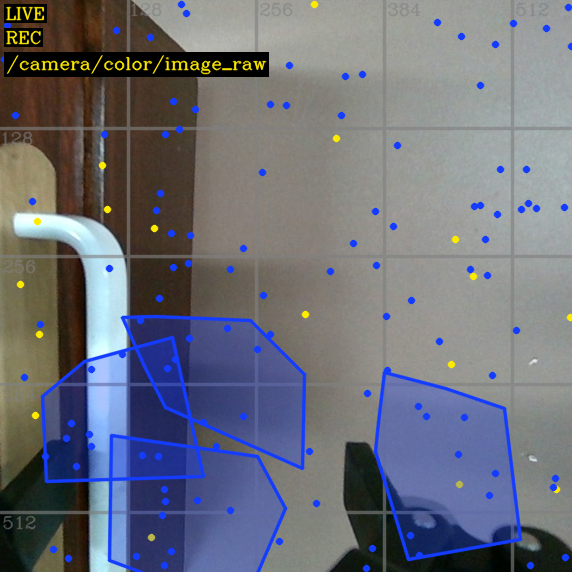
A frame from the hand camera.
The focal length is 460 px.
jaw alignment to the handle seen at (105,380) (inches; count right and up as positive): -1.1, +1.5
